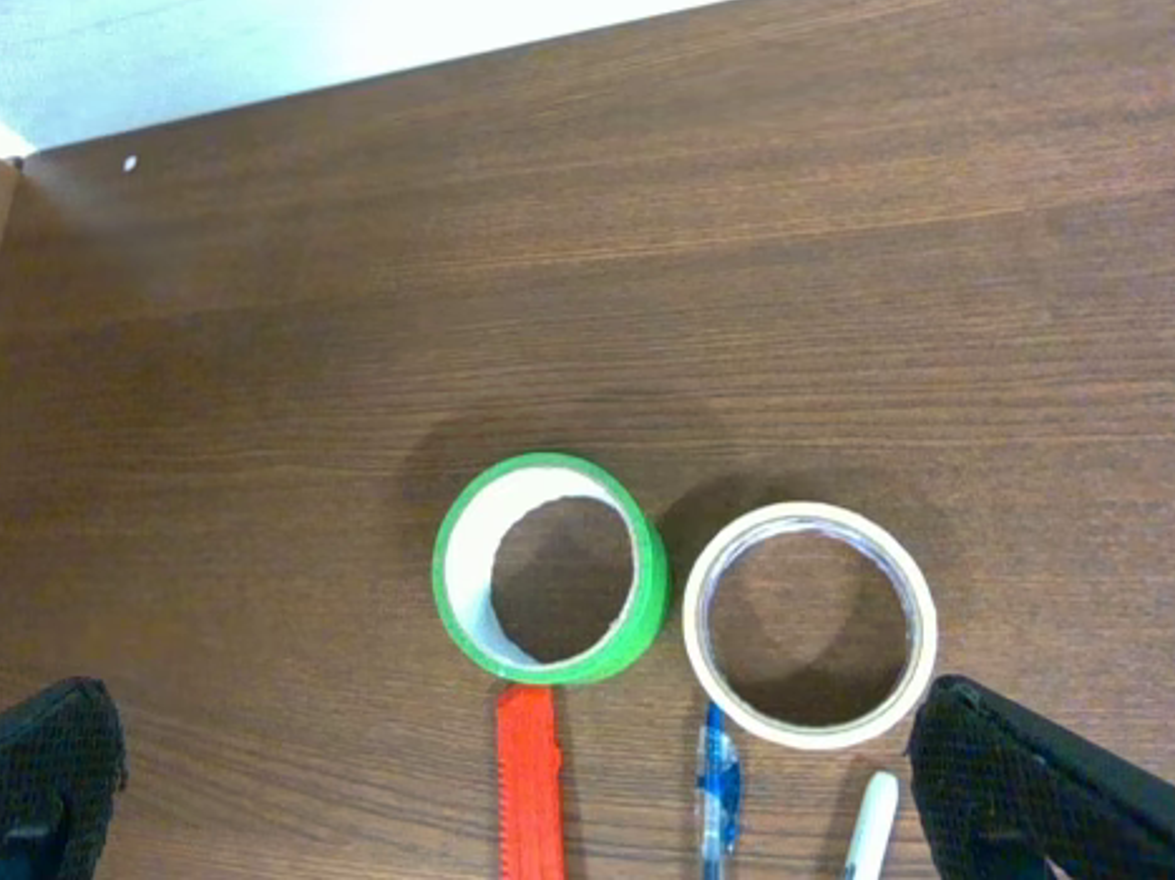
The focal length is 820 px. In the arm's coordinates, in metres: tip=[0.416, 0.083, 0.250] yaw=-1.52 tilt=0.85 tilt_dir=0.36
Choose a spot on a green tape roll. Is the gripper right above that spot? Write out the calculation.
Green tape roll: pixel (549, 572)
Where the gripper would land: (727, 720)
Gap right in the image ~ -0.077 m
Gap up in the image ~ 0.064 m
Image right, in the arm's axes = (cos(yaw), sin(yaw)) = (cos(-1.52), sin(-1.52)) = (0.051, -0.999)
Image up, in the arm's axes = (-sin(yaw), cos(yaw)) = (0.999, 0.051)
Move = gap right * image right + gap up * image up = -0.077 * (0.051, -0.999) + 0.064 * (0.999, 0.051) = (0.060, 0.080) m
New position = tip + move = (0.416, 0.083) + (0.060, 0.080) = (0.476, 0.163) m
Distance to move = sqrt(0.060**2 + 0.080**2) = 0.100 m
Lined up (within 0.02 m)? 0.100 >= 0.02, so no
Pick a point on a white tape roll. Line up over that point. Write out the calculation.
White tape roll: pixel (808, 622)
Where the gripper would land: (727, 720)
Gap right in the image ~ 0.033 m
Gap up in the image ~ 0.038 m
Image right, in the arm's axes = (cos(yaw), sin(yaw)) = (cos(-1.52), sin(-1.52)) = (0.051, -0.999)
Image up, in the arm's axes = (-sin(yaw), cos(yaw)) = (0.999, 0.051)
Move = gap right * image right + gap up * image up = 0.033 * (0.051, -0.999) + 0.038 * (0.999, 0.051) = (0.040, -0.031) m
New position = tip + move = (0.416, 0.083) + (0.040, -0.031) = (0.456, 0.052) m
Distance to move = sqrt(0.040**2 + (-0.031)**2) = 0.051 m
Already lined up (within 0.02 m)? 0.051 >= 0.02, so no
